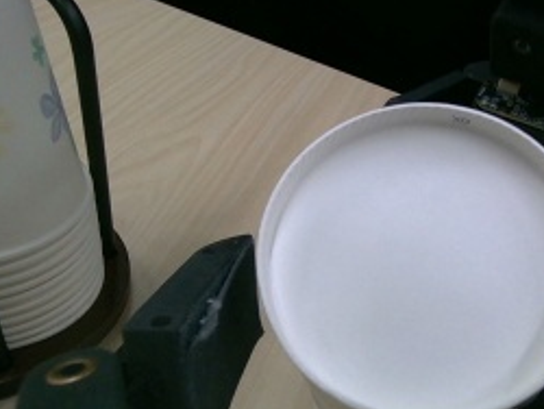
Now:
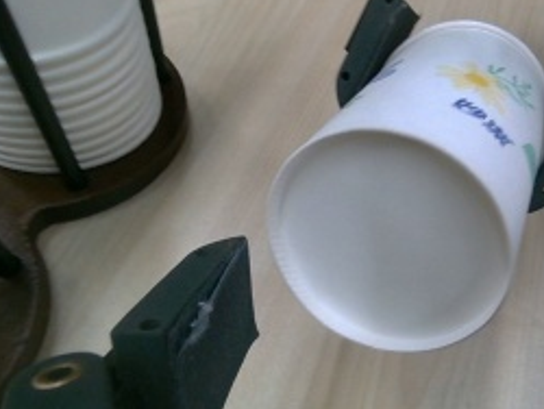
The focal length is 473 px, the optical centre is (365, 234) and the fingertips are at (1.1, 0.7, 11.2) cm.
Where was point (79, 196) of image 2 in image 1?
[0, 379]
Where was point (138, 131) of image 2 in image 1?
[75, 309]
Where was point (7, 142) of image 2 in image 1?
out of view
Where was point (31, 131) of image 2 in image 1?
out of view
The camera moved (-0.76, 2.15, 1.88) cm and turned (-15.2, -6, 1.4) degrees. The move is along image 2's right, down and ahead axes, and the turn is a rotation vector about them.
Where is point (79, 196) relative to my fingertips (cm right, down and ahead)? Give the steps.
Match in image 1: (0, 379)
Lens distortion: small
Without the rotation = (0, 379) rotated by (15.2, 6, -1.4) degrees = (89, 251)
Parallax in y = 251 − 196 = 55 px
Pixels from centre = 251 − 234 = 17 px
Depth = (focal length × move down − pixels from centre × move ahead) / parallax = (473 × 2.15 − 17 × 1.88) / 55 = (1016.95 − 31.96) / 55 = 984.99 / 55 = 17.9 cm
Right of the camera = (x − centre x) × depth / focal length = (79 − 365) × 17.9 / 473 = -10.8 cm
Down from the camera = (y − centre y) × depth / focal length = (196 − 234) × 17.9 / 473 = -1.4 cm
Offset = (right, down, depth) − fingertips = (-10.8, -1.4, 17.9) − (1.1, 0.7, 11.2) = (-11.9, -2.1, 6.7) cm
Between the fingers? no
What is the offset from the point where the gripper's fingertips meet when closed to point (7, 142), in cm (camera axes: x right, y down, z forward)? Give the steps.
Match in image 1: out of view, so can't triangulate
Depth ≈ 15.8 cm
Right of the camera = (x − centre x) × depth / focal length = (7 − 365) × 15.8 / 473 = -12.0 cm
Down from the camera = (y − centre y) × depth / focal length = (142 − 234) × 15.8 / 473 = -3.1 cm
Offset = (right, down, depth) − fingertips = (-12.0, -3.1, 15.8) − (1.1, 0.7, 11.2) = (-13.1, -3.8, 4.6) cm
Between the fingers? no
